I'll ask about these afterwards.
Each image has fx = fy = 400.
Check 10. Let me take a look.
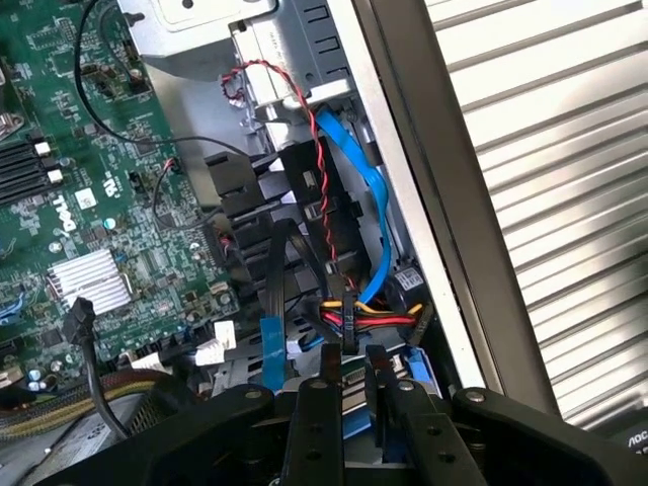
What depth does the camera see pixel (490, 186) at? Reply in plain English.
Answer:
Close to 0.384 m.
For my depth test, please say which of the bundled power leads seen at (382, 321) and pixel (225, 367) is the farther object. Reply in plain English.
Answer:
Probably pixel (225, 367).
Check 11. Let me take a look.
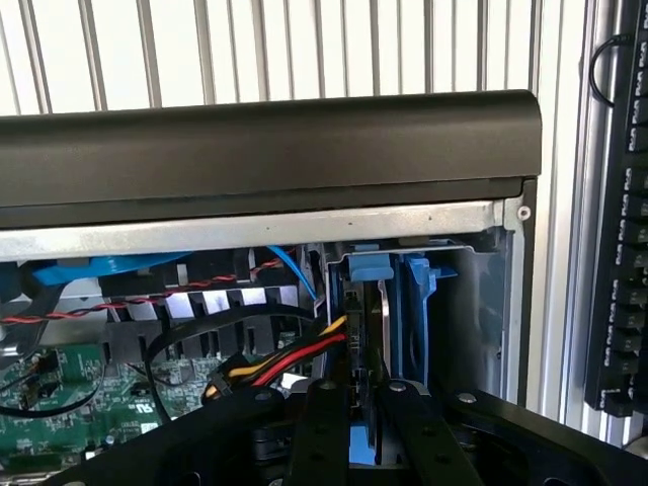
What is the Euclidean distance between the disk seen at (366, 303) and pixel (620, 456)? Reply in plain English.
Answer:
Straight line: 0.099 m.
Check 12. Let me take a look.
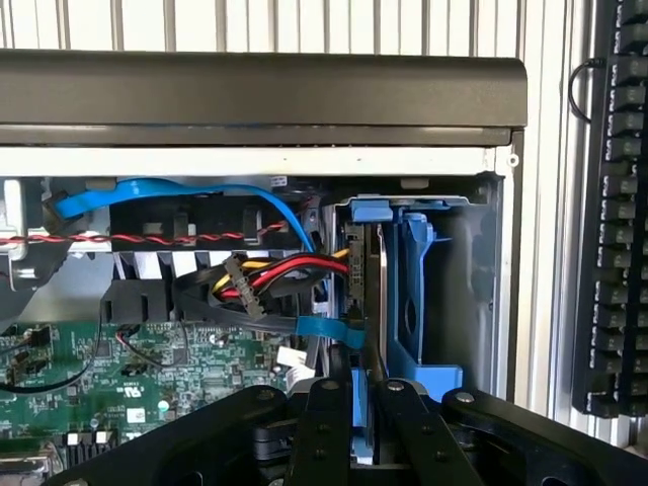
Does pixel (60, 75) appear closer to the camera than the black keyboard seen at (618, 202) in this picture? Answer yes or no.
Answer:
Yes.
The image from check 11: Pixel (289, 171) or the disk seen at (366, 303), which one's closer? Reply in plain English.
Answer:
Pretty sure it's pixel (289, 171).
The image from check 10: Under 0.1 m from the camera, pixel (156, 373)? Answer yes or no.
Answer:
No.
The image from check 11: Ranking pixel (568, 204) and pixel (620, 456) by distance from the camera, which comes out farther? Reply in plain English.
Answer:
My answer is pixel (568, 204).
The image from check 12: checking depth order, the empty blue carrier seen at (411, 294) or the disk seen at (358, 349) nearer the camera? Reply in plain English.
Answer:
Going with the disk.
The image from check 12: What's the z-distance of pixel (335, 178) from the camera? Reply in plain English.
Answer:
Somewhere near 0.175 m.
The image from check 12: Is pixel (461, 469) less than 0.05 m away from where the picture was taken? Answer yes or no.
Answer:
No.
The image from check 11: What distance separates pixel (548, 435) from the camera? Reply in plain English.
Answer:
About 0.084 m from the camera.
